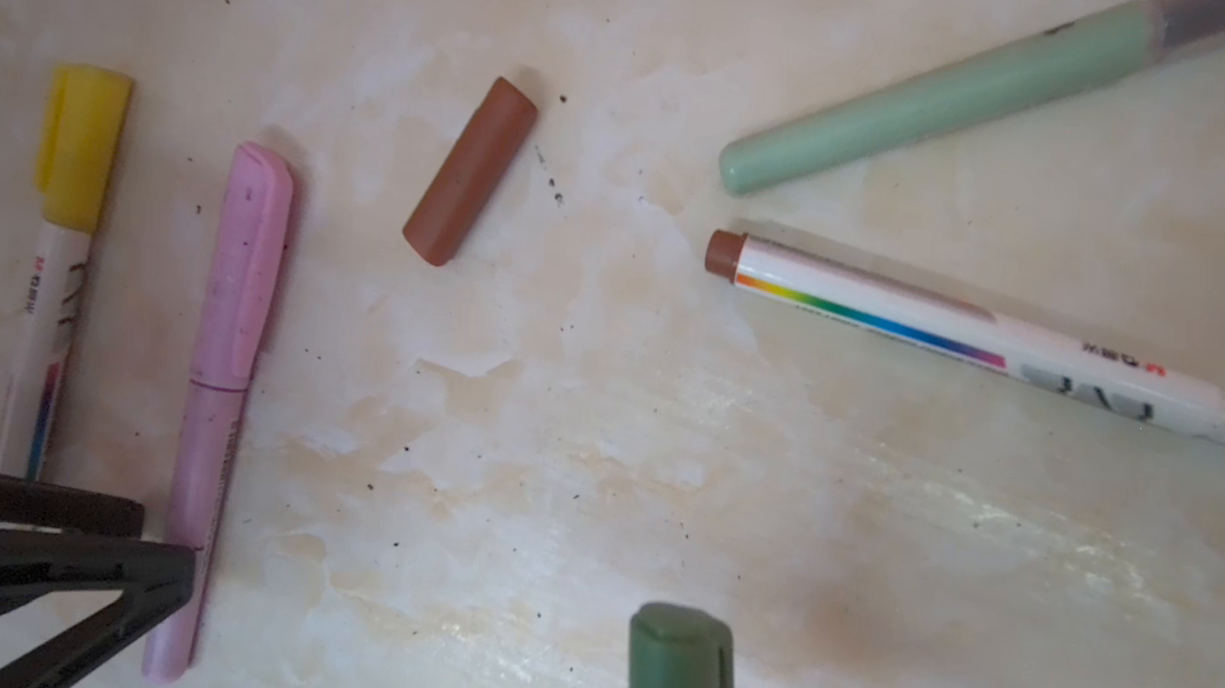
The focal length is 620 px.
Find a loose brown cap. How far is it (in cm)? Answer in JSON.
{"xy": [470, 169], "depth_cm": 14.3}
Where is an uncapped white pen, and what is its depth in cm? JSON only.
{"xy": [1028, 355], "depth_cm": 12.0}
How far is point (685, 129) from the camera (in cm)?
14.2
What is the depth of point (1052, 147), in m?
0.126
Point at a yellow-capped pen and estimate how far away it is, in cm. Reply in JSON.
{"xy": [60, 258], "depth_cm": 17.3}
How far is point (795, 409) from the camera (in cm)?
13.9
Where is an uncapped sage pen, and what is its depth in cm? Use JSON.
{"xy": [977, 86], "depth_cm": 12.1}
